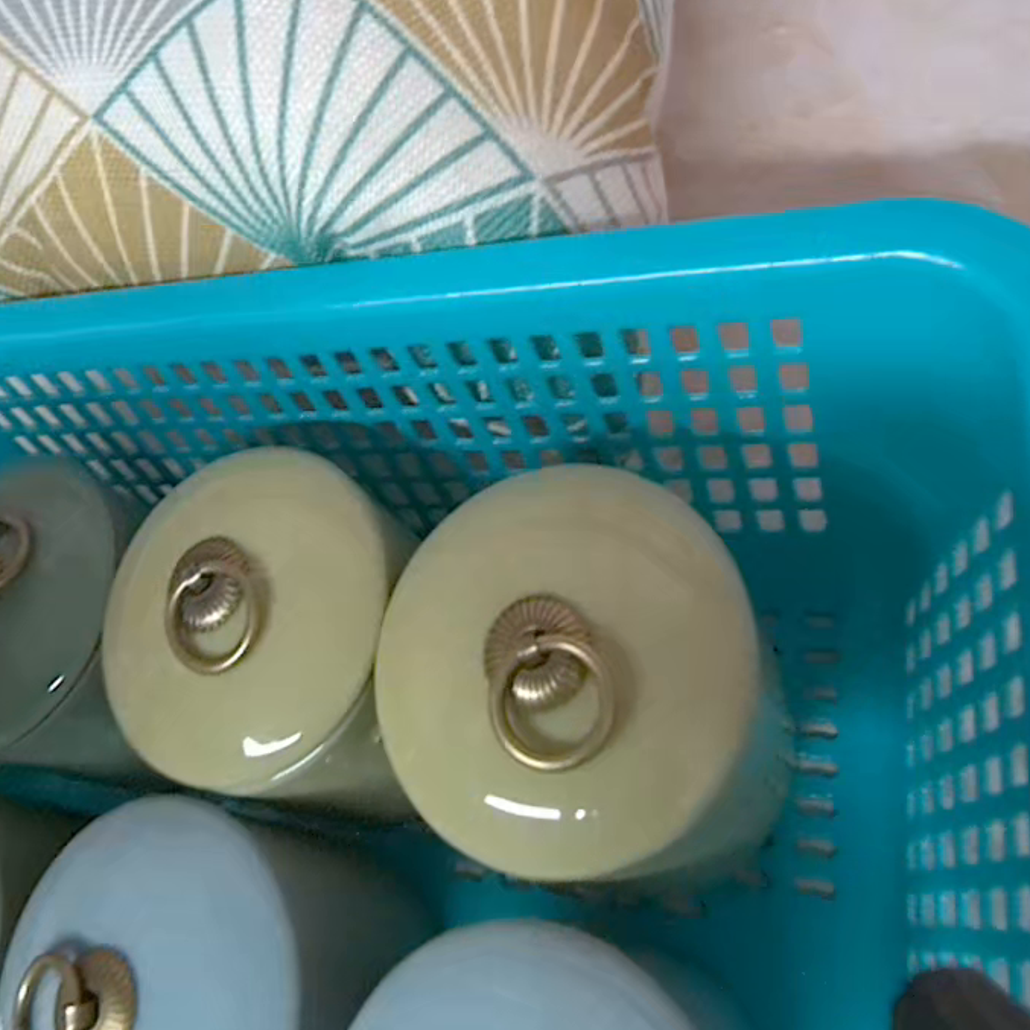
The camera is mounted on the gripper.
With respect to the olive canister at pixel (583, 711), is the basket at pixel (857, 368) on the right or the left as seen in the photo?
right
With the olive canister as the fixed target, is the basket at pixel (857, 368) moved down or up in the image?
down
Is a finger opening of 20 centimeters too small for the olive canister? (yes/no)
No.
